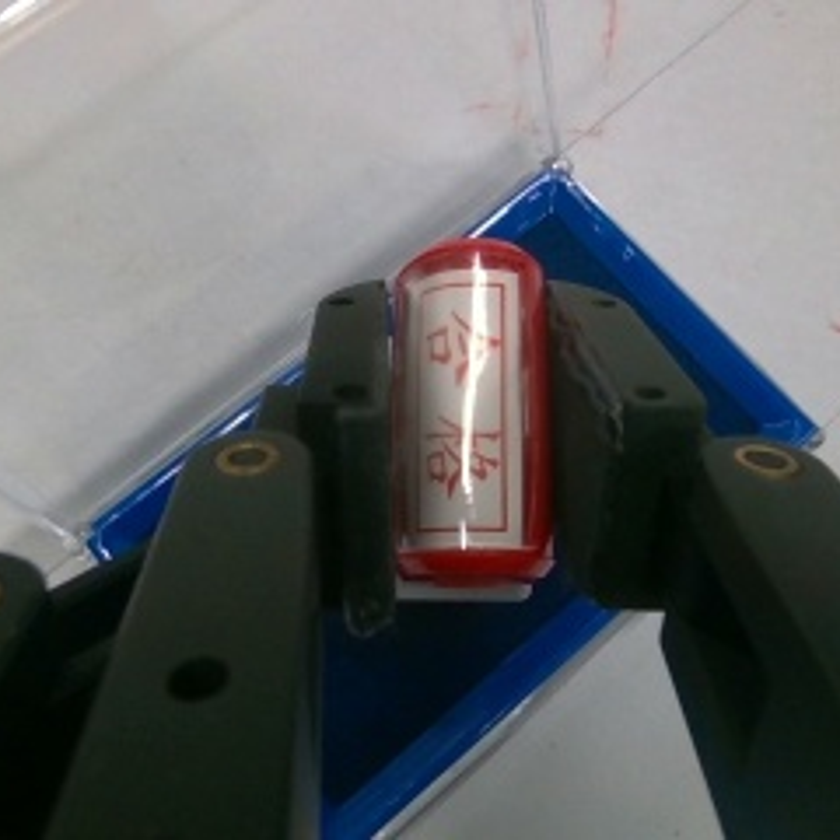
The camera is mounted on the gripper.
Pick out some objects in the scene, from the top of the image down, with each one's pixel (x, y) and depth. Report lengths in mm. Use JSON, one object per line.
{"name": "white paper", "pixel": [463, 348], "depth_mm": 112}
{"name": "blue plastic box", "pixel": [407, 705], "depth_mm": 149}

